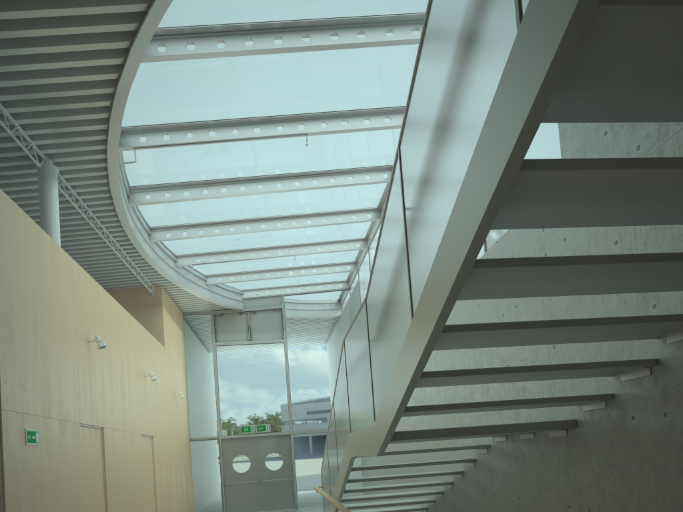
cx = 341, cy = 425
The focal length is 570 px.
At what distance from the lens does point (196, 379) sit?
51.6ft

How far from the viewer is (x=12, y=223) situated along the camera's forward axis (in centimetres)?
544

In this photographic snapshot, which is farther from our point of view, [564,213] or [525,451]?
[525,451]

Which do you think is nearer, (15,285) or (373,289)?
(373,289)

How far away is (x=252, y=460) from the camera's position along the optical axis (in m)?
15.8

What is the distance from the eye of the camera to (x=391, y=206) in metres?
3.37

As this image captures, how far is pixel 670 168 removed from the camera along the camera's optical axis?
1888 millimetres

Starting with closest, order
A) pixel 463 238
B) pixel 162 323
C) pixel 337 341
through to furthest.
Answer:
pixel 463 238 → pixel 162 323 → pixel 337 341

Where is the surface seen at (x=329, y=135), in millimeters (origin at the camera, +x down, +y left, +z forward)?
(-4221, 180, 8247)

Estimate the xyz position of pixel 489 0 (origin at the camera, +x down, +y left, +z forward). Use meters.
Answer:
(-1.36, -0.47, 1.81)

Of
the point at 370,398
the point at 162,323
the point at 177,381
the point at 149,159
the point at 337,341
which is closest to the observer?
the point at 370,398

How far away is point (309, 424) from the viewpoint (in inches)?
630

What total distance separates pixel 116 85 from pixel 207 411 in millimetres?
10506

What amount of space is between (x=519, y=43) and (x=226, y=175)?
831 cm

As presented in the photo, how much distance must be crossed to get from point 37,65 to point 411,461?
7390 mm

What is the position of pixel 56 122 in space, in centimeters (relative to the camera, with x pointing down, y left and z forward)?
(-338, 318, 632)

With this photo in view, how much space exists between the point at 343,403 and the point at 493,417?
1.64 m

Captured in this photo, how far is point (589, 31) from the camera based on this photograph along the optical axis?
56.7 inches

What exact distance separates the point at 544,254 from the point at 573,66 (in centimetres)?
335

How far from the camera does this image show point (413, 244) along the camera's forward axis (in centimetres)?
294

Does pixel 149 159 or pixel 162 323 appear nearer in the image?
pixel 149 159

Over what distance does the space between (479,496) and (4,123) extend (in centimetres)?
668

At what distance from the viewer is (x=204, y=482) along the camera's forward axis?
1560cm
